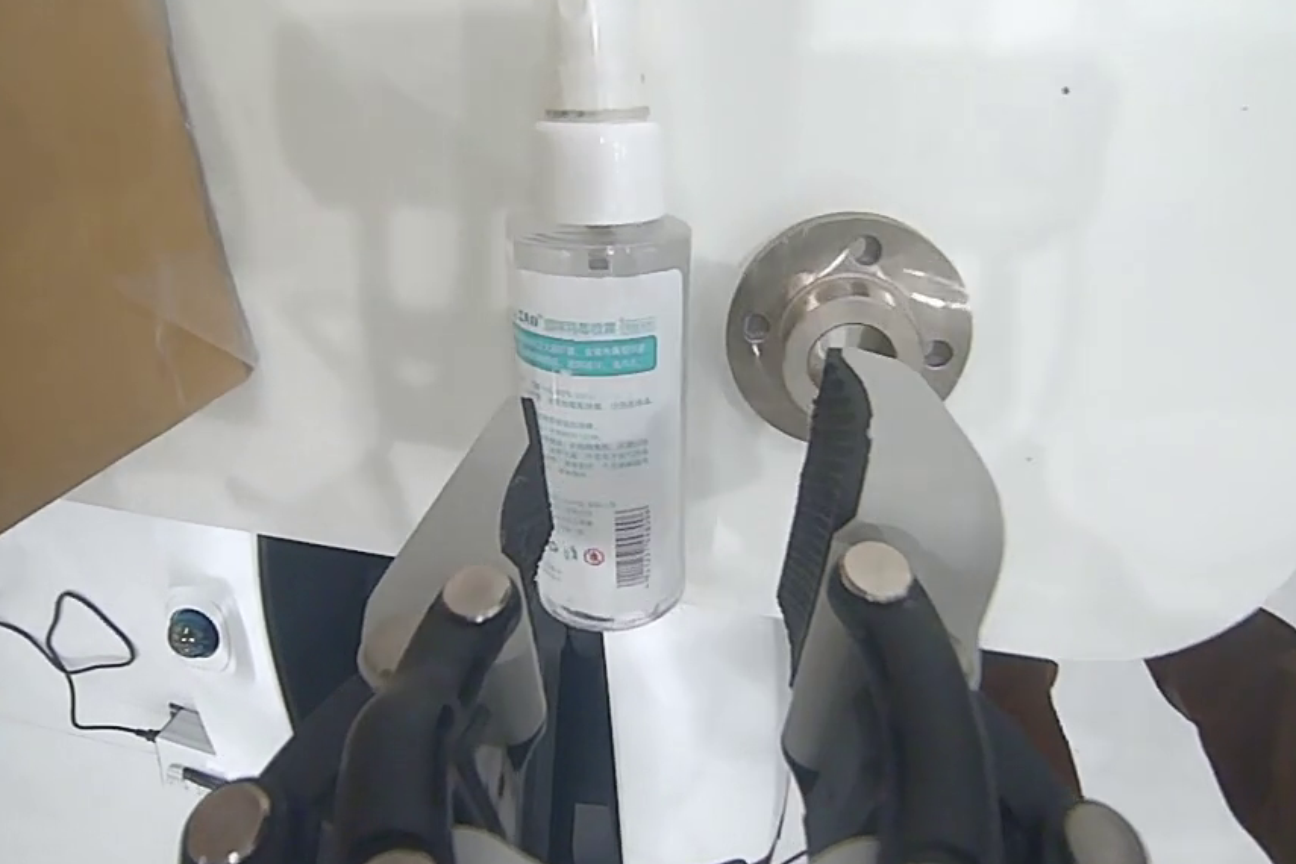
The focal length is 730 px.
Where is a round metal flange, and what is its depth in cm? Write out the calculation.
Pixel: (851, 325)
Endpoints: (724, 355), (963, 280)
Apparent size = sqrt((963 - 724)**2 + (355 - 280)**2) = 250 px
Actual size ~ 5.6 cm
Distance from the camera = focal length * actual size / apparent size = 730 * 5.6 / 250 = 16.4 cm
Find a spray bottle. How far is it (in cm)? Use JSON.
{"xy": [599, 356], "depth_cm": 14.5}
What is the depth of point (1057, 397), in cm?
17.1
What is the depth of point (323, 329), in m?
0.196
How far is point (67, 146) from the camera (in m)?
0.142
